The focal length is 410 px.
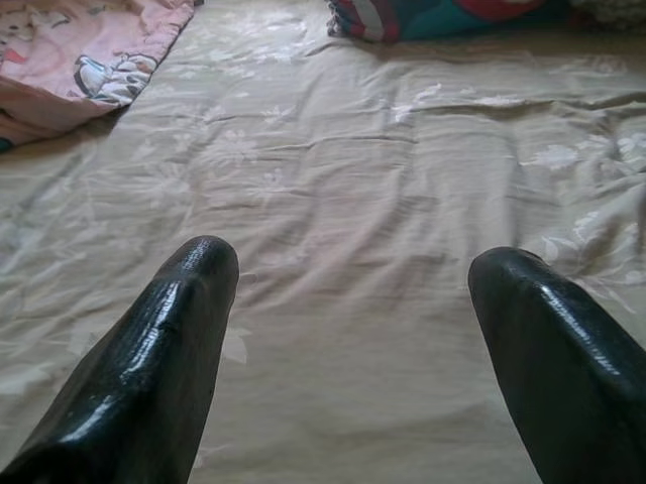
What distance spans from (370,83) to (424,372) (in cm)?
52.6

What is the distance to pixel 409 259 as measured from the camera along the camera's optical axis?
391 mm

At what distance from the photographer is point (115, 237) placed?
42.1 centimetres

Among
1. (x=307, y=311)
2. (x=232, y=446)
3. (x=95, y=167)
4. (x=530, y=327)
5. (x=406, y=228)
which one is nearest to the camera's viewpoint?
(x=530, y=327)

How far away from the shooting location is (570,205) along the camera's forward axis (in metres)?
0.45

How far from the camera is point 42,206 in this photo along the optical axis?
0.46 meters

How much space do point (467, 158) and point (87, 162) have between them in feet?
1.62

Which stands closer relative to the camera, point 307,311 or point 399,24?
point 307,311

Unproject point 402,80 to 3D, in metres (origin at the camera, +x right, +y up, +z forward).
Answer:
(0.135, 0.277, 0.693)

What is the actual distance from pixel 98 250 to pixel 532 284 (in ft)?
1.39

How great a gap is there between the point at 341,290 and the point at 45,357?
9.65 inches

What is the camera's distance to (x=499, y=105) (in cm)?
62.2

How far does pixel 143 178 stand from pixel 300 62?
1.334 ft

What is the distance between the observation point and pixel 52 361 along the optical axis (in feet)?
1.04

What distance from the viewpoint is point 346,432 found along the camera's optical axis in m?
0.28

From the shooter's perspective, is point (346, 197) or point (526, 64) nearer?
point (346, 197)

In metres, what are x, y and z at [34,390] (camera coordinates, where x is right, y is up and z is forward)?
(-0.214, -0.111, 0.300)

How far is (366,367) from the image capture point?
312 mm

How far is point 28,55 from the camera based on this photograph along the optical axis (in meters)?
0.73

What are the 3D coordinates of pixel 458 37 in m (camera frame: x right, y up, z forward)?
(0.274, 0.412, 0.812)

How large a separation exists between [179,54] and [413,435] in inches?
30.96

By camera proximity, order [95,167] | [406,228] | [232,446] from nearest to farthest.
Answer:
[232,446] < [406,228] < [95,167]

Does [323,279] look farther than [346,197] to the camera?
No
